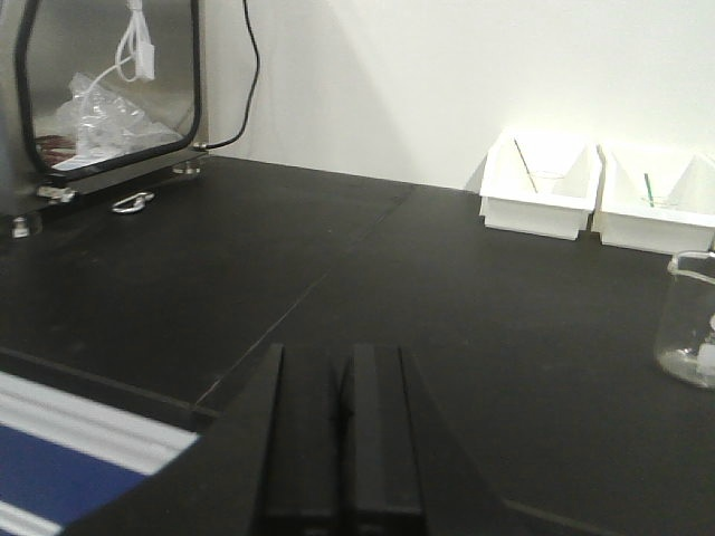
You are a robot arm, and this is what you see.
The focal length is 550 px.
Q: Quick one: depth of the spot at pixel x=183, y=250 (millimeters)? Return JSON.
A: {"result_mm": 682}
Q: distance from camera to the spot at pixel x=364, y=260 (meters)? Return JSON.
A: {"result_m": 0.684}
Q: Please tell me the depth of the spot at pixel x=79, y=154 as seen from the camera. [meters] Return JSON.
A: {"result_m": 0.812}
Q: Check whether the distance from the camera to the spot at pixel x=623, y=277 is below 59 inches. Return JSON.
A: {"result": true}
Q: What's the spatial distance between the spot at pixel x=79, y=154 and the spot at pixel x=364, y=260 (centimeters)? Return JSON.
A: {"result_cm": 45.6}
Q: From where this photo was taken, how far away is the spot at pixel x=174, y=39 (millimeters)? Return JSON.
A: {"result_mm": 931}
